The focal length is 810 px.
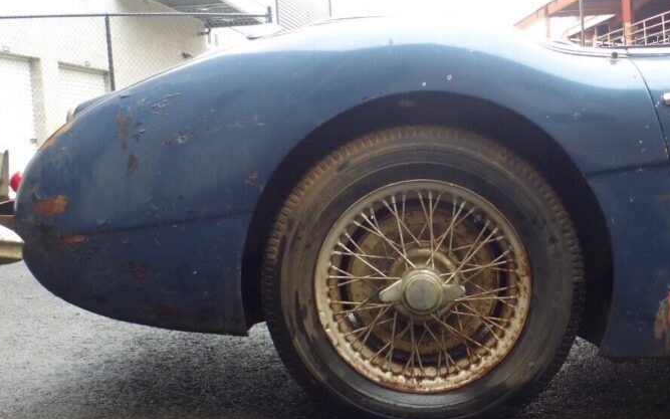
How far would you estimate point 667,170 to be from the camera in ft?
6.15

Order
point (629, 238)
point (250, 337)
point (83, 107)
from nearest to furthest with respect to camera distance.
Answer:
point (629, 238), point (83, 107), point (250, 337)

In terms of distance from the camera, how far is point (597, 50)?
7.08ft

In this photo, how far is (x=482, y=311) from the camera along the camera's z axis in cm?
204

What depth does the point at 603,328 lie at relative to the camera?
2.00 meters

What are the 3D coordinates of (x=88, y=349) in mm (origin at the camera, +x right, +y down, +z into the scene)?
(-917, 524, 3143)

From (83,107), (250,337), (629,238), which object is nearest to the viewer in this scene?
(629,238)

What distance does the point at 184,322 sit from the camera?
2.10 metres

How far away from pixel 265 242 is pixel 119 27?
59.0ft

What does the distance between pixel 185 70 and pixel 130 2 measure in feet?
62.9

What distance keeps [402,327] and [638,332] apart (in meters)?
0.59

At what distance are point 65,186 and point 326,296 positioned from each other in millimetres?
705

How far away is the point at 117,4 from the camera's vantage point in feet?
64.2

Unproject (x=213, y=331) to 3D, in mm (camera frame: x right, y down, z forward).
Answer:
(-307, 310, 2106)

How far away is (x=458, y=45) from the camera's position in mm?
1992

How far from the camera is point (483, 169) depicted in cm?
197

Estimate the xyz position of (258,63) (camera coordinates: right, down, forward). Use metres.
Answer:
(-0.19, -0.36, 2.04)

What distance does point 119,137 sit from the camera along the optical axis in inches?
81.2

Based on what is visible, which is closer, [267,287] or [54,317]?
[267,287]

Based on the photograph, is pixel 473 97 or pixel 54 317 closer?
pixel 473 97

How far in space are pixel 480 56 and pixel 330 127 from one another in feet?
1.35

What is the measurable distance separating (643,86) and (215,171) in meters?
1.07
